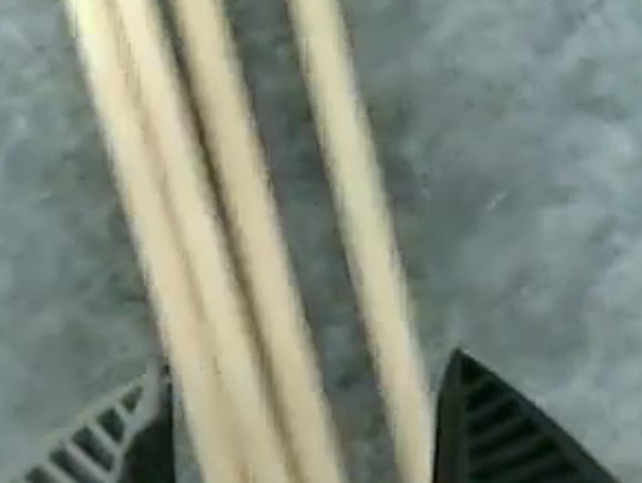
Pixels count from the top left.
please estimate depth for point column 359, row 351
~14.4 cm.
Point column 607, row 360 — depth?
~14.4 cm.
Guess how far point column 574, row 58 is from the lens.
~13.6 cm.
